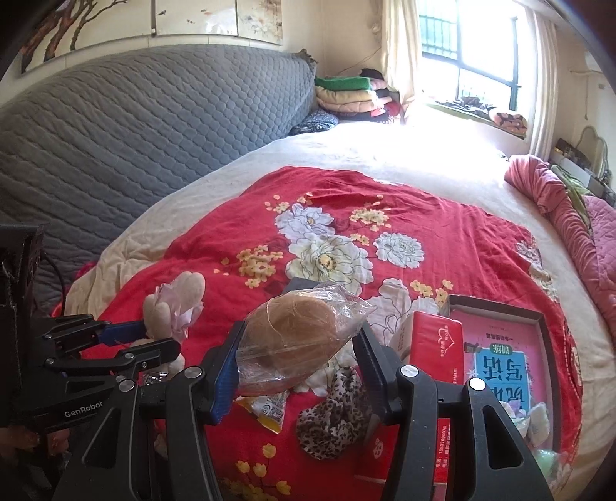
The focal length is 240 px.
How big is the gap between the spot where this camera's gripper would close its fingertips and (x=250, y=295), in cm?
25.9

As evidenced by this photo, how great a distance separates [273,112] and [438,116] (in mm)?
2087

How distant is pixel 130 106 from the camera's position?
1.485 ft

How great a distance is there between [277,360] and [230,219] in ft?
1.58

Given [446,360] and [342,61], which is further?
[342,61]

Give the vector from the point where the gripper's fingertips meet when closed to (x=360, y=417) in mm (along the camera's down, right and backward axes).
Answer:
(130, 61, -85)

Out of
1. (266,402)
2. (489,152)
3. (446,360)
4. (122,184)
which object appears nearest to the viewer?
(446,360)

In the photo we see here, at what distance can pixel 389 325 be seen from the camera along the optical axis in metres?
0.31

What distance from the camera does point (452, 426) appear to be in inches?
2.23

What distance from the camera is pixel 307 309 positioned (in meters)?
0.10

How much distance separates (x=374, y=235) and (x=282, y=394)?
36.4 cm

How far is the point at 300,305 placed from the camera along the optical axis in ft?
0.33

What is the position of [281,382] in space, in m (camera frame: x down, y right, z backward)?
(0.052, -0.010, -0.096)

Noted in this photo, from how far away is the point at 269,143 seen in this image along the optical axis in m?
1.05

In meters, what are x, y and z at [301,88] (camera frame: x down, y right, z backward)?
(-1.192, -0.015, -1.298)

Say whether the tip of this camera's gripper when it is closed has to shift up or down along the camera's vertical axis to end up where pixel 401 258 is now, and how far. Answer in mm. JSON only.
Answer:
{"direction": "up", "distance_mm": 46}

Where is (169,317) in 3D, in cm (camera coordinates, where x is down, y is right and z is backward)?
(4.0, -10.0, -15.4)

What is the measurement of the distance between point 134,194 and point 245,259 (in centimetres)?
45.7

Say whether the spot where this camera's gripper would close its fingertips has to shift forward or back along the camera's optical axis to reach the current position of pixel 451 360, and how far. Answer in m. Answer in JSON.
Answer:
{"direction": "forward", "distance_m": 0.059}

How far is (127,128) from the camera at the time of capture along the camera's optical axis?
474 mm

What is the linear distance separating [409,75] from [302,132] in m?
1.67

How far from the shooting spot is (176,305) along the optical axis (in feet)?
0.53

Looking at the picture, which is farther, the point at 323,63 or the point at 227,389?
the point at 323,63

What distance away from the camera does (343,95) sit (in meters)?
1.50

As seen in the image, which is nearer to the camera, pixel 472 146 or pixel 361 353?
pixel 361 353

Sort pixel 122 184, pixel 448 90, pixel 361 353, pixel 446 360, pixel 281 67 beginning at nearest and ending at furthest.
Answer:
pixel 361 353 < pixel 446 360 < pixel 122 184 < pixel 281 67 < pixel 448 90

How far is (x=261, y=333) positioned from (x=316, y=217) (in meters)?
0.47
